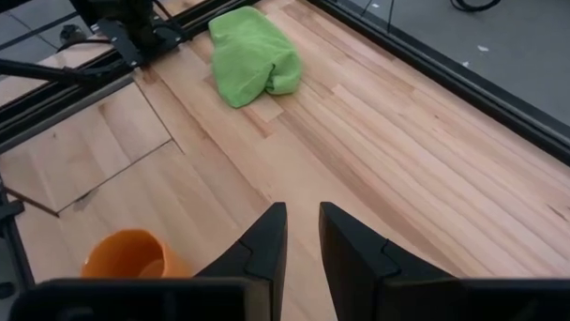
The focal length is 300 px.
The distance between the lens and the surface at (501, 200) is 0.448 m.
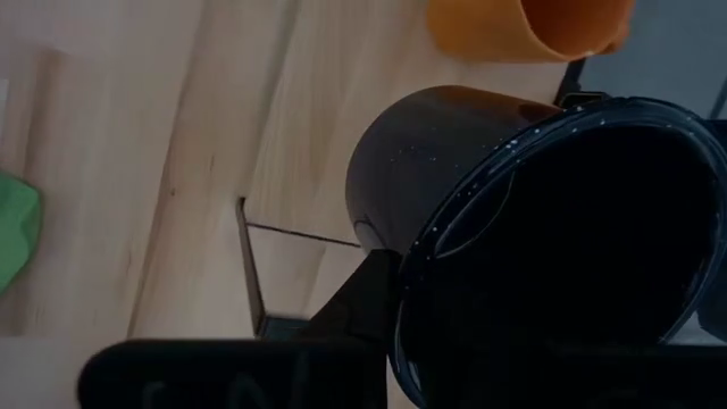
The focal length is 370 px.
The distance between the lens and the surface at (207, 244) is 0.297 m.
